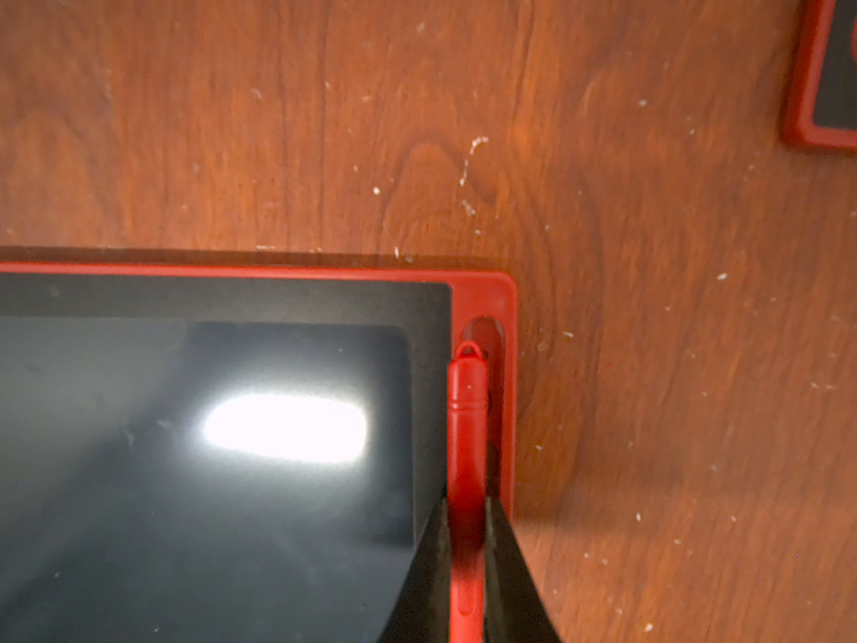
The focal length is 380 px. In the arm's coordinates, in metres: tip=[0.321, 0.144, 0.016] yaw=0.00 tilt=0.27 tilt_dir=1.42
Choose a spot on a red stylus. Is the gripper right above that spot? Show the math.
Red stylus: pixel (466, 433)
Going straight down, the gripper lands at: (473, 512)
Error right in the image: about -0.002 m
Error up in the image: about 0.028 m
Image right, in the arm's axes = (cos(yaw), sin(yaw)) = (cos(0.00), sin(0.00)) = (1.000, 0.000)
Image up, in the arm's axes = (-sin(yaw), cos(yaw)) = (0.000, 1.000)
Move = error right * image right + error up * image up = -0.002 * (1.000, 0.000) + 0.028 * (0.000, 1.000) = (-0.002, 0.028) m
New position = tip + move = (0.321, 0.144) + (-0.002, 0.028) = (0.319, 0.172) m
Length of the move = sqrt((-0.002)^2 + 0.028^2) = 0.028 m
Lined up (within 0.02 m)? 0.028 >= 0.02, so no
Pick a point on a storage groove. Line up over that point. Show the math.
Storage groove: pixel (488, 334)
Going straight down, the gripper lands at: (473, 512)
Error right in the image: about 0.003 m
Error up in the image: about 0.046 m
Image right, in the arm's axes = (cos(yaw), sin(yaw)) = (cos(0.00), sin(0.00)) = (1.000, 0.000)
Image up, in the arm's axes = (-sin(yaw), cos(yaw)) = (0.000, 1.000)
Move = error right * image right + error up * image up = 0.003 * (1.000, 0.000) + 0.046 * (0.000, 1.000) = (0.003, 0.046) m
New position = tip + move = (0.321, 0.144) + (0.003, 0.046) = (0.324, 0.190) m
Length of the move = sqrt(0.003^2 + 0.046^2) = 0.046 m
Lined up to begin with (within 0.02 m)? 0.046 >= 0.02, so no
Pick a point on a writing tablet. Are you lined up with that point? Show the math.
Writing tablet: pixel (125, 473)
Going straight down, the gripper lands at: (473, 512)
Error right in the image: about -0.088 m
Error up in the image: about 0.012 m
Image right, in the arm's axes = (cos(yaw), sin(yaw)) = (cos(0.00), sin(0.00)) = (1.000, 0.000)
Image up, in the arm's axes = (-sin(yaw), cos(yaw)) = (0.000, 1.000)
Move = error right * image right + error up * image up = -0.088 * (1.000, 0.000) + 0.012 * (0.000, 1.000) = (-0.088, 0.012) m
New position = tip + move = (0.321, 0.144) + (-0.088, 0.012) = (0.233, 0.156) m
Length of the move = sqrt((-0.088)^2 + 0.012^2) = 0.089 m
Lined up (within 0.02 m)? 0.089 >= 0.02, so no
